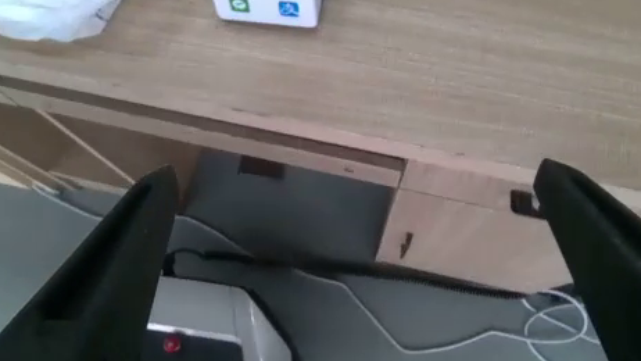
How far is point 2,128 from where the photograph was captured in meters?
0.90

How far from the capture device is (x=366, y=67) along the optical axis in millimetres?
419

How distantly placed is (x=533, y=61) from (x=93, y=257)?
0.42 m

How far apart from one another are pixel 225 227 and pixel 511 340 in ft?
2.42

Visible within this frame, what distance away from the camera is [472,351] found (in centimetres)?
103.6

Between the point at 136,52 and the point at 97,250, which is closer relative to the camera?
the point at 97,250

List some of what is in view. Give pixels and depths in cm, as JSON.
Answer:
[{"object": "floor", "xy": [543, 328], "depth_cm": 106.0}]

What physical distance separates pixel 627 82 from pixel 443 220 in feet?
0.92

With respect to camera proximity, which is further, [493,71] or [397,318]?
[397,318]

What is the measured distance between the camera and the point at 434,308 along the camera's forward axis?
41.98 inches

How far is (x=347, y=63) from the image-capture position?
1.381ft

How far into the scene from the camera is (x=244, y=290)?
3.054 feet

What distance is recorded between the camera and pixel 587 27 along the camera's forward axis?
42.9cm

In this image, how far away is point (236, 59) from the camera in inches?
16.77

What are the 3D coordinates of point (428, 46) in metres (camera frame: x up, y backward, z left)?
(0.123, -0.425, -0.099)

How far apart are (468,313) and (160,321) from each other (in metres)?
0.69

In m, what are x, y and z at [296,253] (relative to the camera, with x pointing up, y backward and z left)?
(-0.180, -1.108, 0.059)

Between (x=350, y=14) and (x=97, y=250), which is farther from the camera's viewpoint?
(x=350, y=14)
